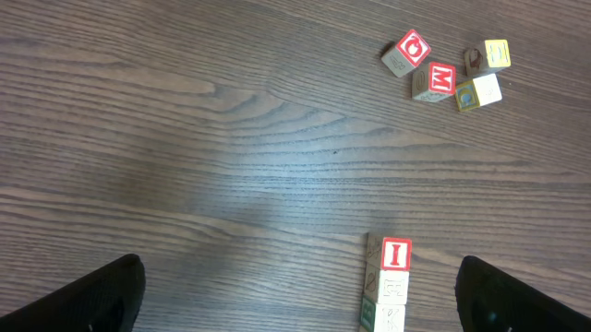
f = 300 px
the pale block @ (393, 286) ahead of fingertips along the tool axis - 12.8 cm
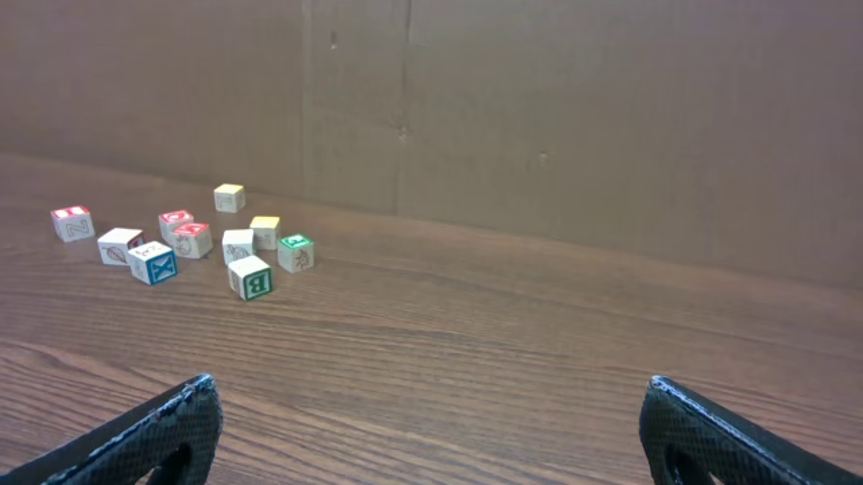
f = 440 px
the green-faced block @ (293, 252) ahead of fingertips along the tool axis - 34.9 cm
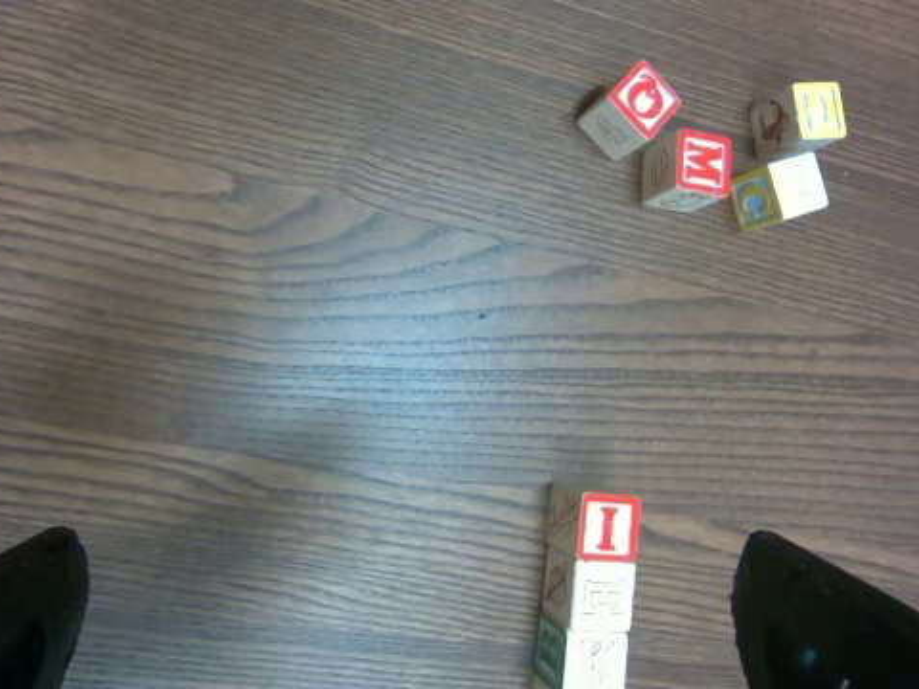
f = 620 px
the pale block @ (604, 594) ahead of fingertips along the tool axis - 12.8 cm
